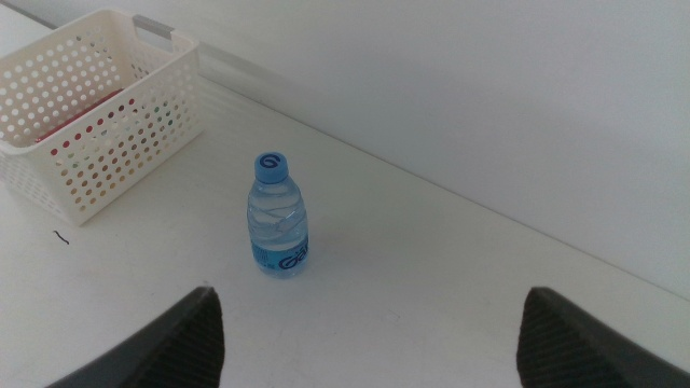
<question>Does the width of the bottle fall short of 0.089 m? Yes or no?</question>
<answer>Yes.</answer>
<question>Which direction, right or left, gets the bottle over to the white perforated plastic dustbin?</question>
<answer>Left.</answer>
